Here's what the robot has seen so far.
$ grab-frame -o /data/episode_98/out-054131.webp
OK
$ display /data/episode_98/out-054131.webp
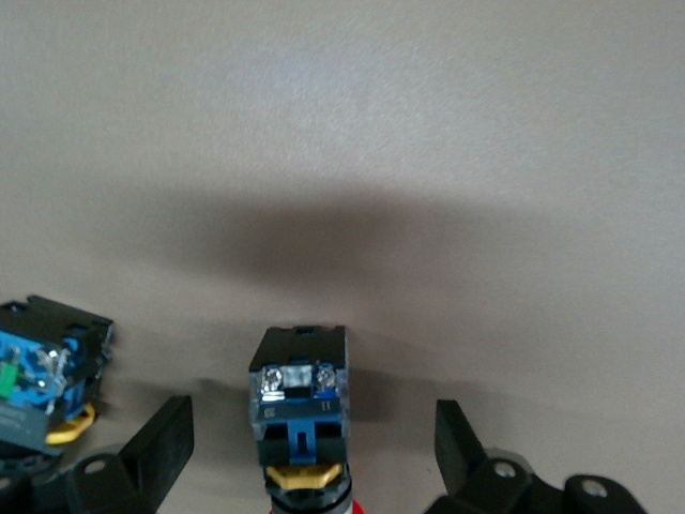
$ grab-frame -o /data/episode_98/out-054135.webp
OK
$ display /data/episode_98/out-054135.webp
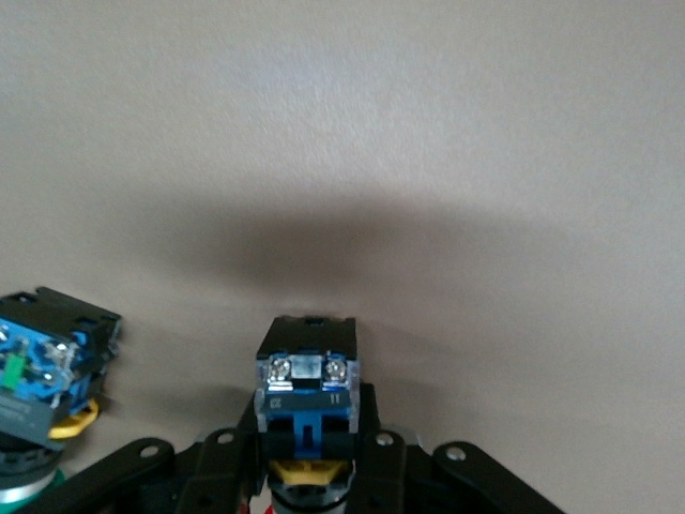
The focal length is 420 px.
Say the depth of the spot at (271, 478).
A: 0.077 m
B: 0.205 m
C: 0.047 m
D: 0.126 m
D
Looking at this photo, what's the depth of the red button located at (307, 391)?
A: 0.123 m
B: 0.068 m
A
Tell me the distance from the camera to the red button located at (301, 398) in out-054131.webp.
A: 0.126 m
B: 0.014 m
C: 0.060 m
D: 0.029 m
A
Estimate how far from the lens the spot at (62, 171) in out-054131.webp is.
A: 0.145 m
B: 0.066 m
A
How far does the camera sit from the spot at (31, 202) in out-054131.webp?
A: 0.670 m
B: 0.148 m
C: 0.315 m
B
